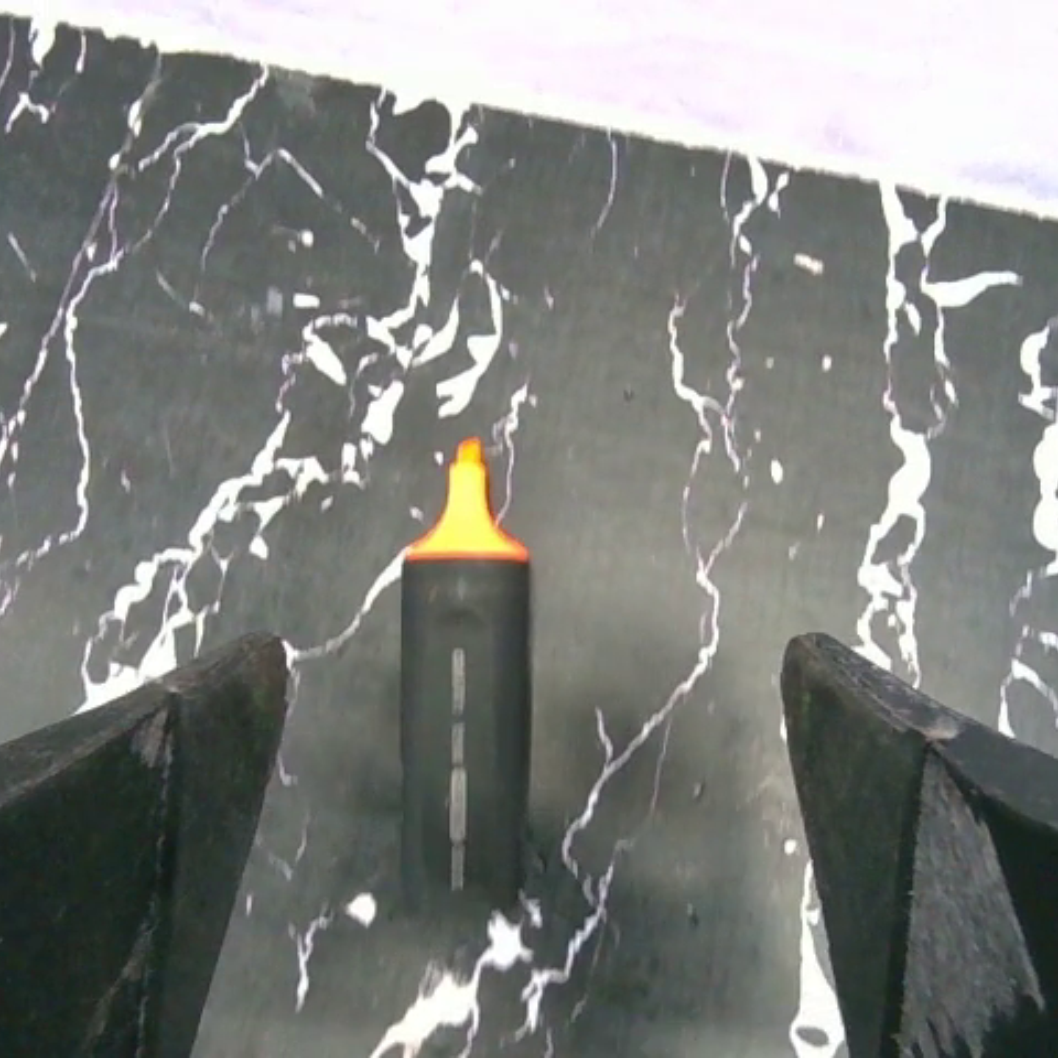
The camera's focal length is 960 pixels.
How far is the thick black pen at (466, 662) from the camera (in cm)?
20.5
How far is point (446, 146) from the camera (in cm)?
24.3
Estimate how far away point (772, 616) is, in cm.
21.5
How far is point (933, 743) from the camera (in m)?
0.094
